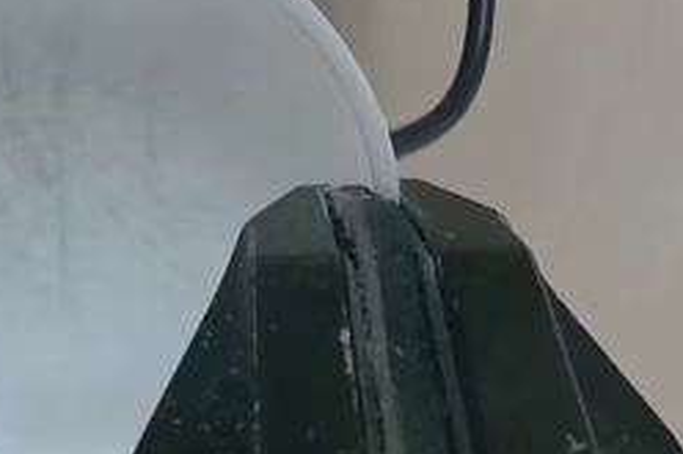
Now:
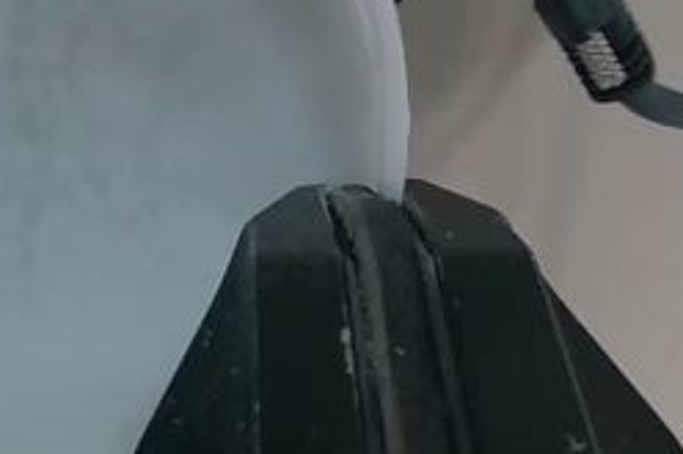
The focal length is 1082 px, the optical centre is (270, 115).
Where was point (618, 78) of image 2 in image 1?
hidden
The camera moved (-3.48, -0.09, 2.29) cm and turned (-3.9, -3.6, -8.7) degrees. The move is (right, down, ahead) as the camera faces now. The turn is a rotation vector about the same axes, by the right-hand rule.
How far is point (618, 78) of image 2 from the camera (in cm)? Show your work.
Match in image 1: hidden, so can't triangulate
Depth by eye ≈ 16.9 cm
